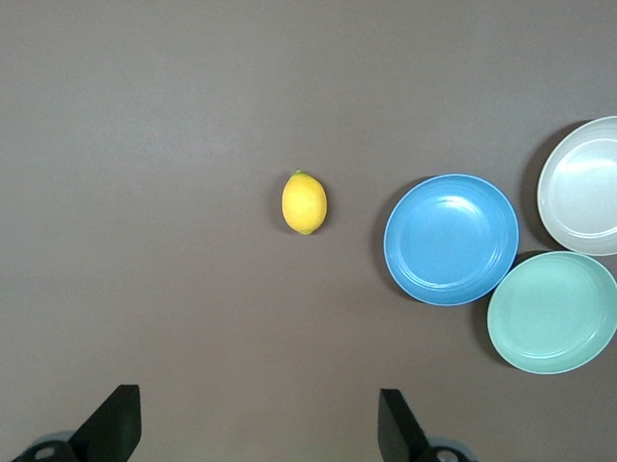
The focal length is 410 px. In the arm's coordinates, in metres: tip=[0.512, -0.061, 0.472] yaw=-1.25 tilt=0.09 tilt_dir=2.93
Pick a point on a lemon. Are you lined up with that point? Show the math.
Lemon: at (305, 203)
Where the gripper would land: (292, 245)
Gap right in the picture ≈ 0.020 m
Gap up in the picture ≈ 0.067 m
Picture right, in the arm's axes = (cos(yaw), sin(yaw)) = (cos(-1.25), sin(-1.25)) = (0.315, -0.949)
Picture up, in the arm's axes = (-sin(yaw), cos(yaw)) = (0.949, 0.315)
Move = gap right × picture right + gap up × picture up = 0.020 × (0.315, -0.949) + 0.067 × (0.949, 0.315) = (0.070, 0.002) m
Goal = tip + move = (0.512, -0.061) + (0.070, 0.002) = (0.582, -0.059) m
Length of the move = √(0.070² + 0.002²) = 0.070 m
Lined up (within 0.02 m)? 0.070 ≥ 0.02, so no
